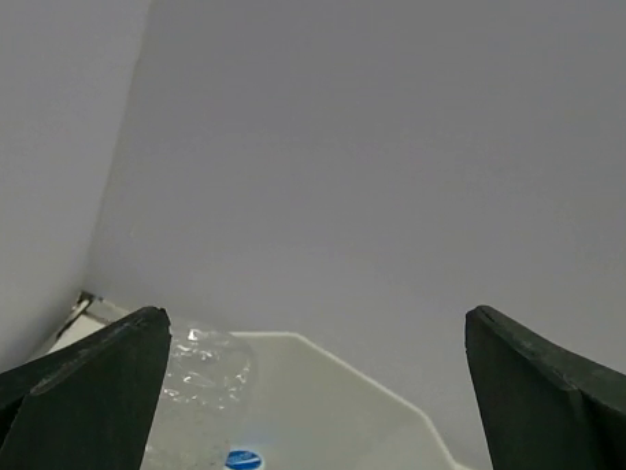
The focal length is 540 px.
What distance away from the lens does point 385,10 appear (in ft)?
1.465

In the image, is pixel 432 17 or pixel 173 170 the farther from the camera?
pixel 173 170

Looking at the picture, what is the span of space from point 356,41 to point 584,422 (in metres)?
0.429

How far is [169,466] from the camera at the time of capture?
0.302 m

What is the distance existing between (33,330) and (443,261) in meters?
0.437

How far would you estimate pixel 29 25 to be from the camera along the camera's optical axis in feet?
1.113

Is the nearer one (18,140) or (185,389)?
(185,389)

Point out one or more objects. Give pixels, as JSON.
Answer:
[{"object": "crumpled clear bottle", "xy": [191, 403]}]

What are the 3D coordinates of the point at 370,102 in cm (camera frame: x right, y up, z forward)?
(5.2, 11.8, 48.0)

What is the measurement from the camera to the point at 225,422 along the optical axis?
310 mm

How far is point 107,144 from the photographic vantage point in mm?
539

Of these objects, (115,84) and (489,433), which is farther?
(115,84)

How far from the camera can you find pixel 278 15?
1.526 feet

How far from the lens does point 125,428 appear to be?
0.396 ft

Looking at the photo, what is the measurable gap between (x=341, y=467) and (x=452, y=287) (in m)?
0.289

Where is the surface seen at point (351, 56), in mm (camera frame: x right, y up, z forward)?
(33, 153, 467)

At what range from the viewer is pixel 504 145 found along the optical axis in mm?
472

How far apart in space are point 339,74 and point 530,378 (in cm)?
41.3
